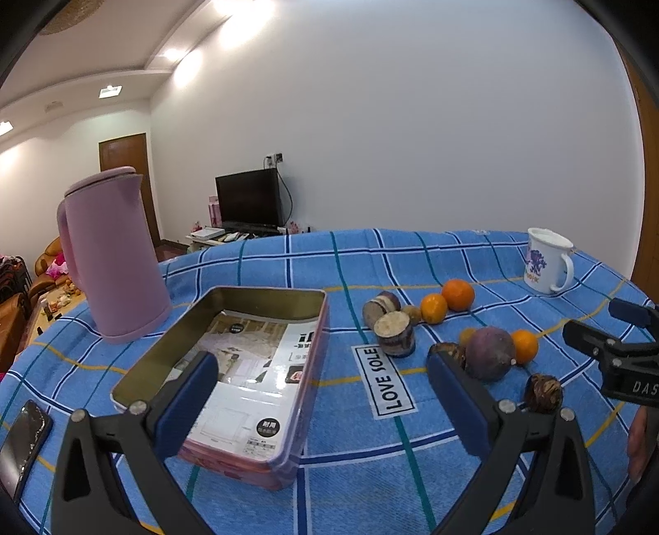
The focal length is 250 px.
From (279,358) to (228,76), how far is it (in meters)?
2.589

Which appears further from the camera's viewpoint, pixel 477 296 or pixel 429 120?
pixel 429 120

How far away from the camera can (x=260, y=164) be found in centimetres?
183.5

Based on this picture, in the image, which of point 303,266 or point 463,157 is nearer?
point 303,266

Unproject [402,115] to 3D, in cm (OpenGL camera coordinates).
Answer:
(44.0, 91.9, -112.2)

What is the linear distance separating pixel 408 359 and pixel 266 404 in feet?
0.466

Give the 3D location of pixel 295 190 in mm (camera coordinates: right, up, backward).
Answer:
(-196, 658, -1738)

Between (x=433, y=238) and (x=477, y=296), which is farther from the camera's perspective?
(x=433, y=238)

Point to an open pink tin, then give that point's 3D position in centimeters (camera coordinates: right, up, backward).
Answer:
(231, 371), at (-9.0, -8.9, -22.7)

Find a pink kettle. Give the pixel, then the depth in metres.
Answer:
[109,259], 0.232 metres

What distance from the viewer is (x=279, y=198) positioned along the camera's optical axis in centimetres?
170.0

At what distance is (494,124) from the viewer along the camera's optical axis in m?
0.854

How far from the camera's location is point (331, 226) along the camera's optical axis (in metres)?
1.674

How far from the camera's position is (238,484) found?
0.403 ft

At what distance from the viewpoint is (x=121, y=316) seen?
0.838ft

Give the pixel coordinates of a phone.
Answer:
(23, 440)

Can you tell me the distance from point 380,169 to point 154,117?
3.883m

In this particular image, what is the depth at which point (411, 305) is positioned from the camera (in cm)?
28.8

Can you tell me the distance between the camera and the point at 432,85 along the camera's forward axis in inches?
37.12

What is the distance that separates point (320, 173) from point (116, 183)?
1502mm
